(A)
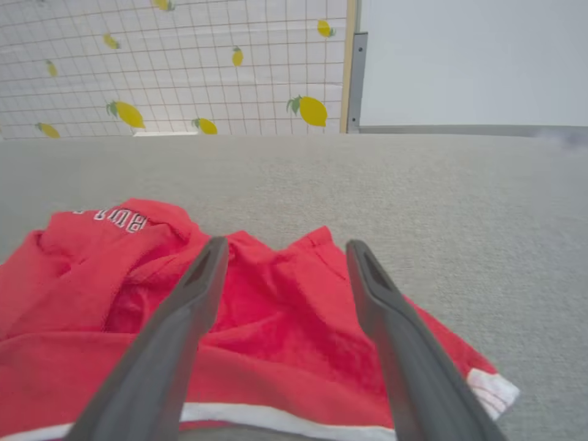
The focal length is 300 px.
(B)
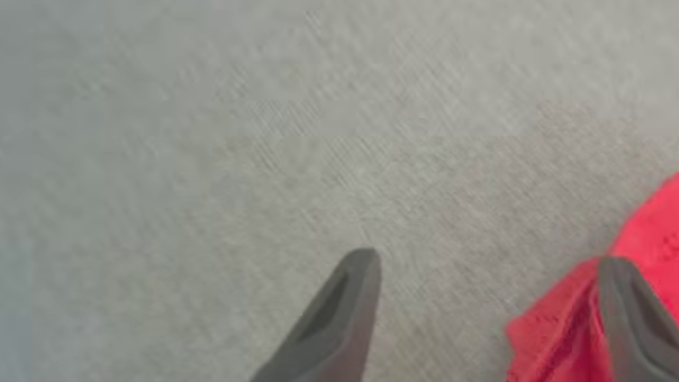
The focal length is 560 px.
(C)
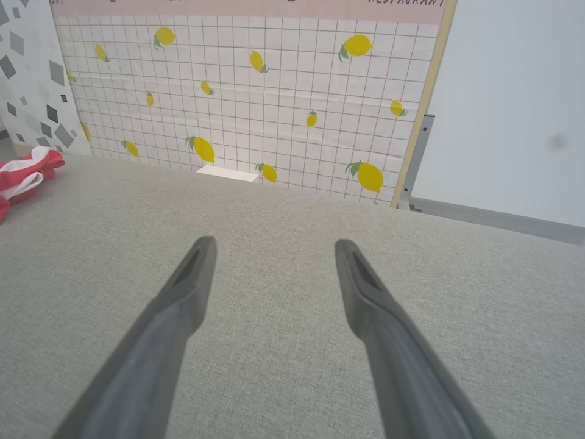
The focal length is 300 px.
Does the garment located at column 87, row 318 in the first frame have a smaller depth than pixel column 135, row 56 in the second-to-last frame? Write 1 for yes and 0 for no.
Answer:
1
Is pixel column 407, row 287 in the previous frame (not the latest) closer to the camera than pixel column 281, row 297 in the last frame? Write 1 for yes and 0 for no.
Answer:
1
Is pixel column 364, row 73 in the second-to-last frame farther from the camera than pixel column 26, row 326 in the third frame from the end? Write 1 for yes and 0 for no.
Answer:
1
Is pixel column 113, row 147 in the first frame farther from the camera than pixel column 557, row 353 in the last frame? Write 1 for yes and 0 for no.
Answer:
1
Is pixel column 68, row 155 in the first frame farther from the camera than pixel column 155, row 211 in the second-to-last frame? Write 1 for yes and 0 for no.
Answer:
1
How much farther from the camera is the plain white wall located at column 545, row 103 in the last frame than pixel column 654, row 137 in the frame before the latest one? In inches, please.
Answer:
27.0 inches.
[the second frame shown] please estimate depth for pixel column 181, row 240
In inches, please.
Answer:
Roughly 8.1 inches.
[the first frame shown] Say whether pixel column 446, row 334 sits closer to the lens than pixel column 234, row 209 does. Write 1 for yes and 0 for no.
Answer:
1
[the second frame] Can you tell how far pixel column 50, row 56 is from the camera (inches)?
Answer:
Roughly 9.7 inches.
